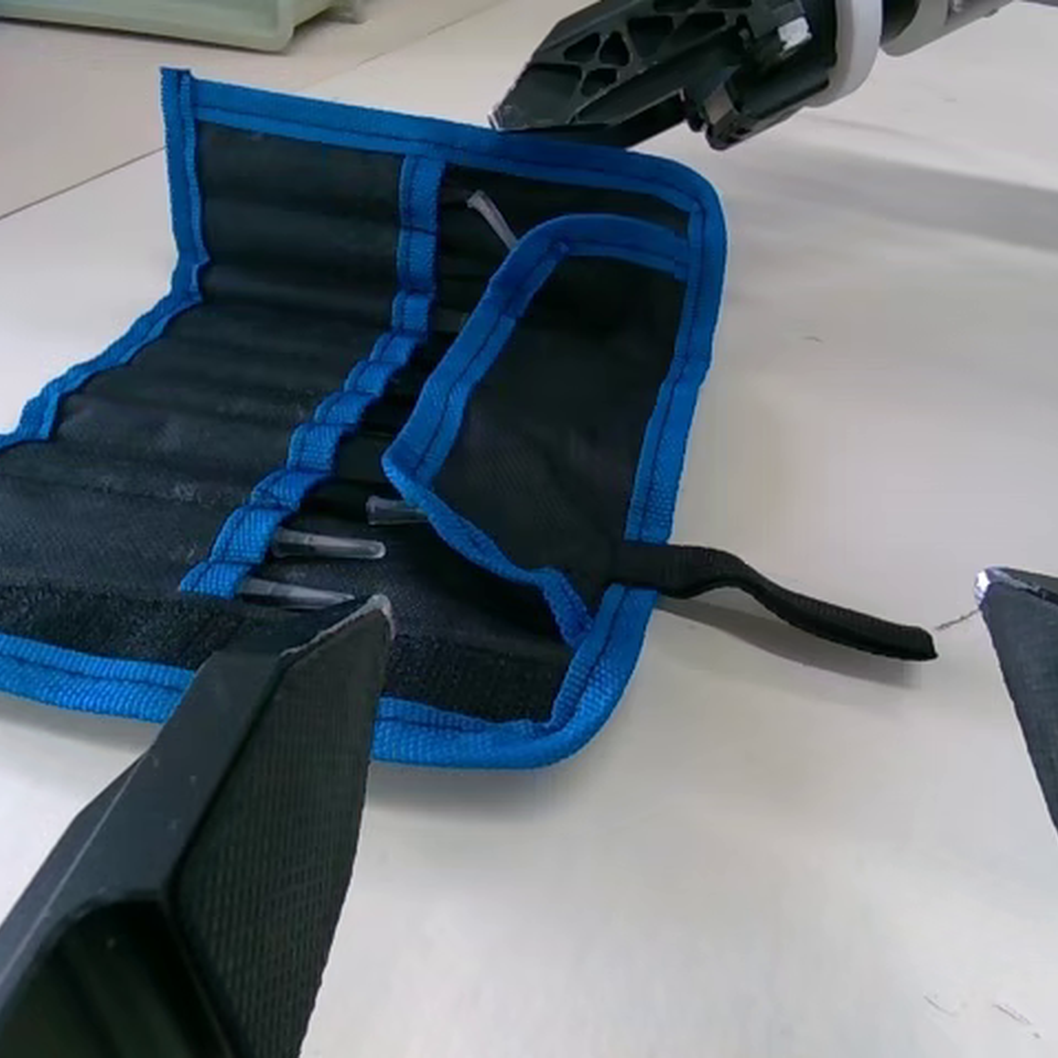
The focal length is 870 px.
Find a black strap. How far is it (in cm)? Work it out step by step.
Location: (675, 571)
Edge pixels: (617, 552), (932, 639)
Span in pixels = √((932 - 617)² + (639 - 552)²) = 327 px
True span ≈ 6.8 cm
Depth = focal length · true span / span in pixels = 870 · 6.8 / 327 = 18.1 cm
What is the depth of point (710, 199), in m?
0.239
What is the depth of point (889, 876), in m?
0.145
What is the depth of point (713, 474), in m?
0.213
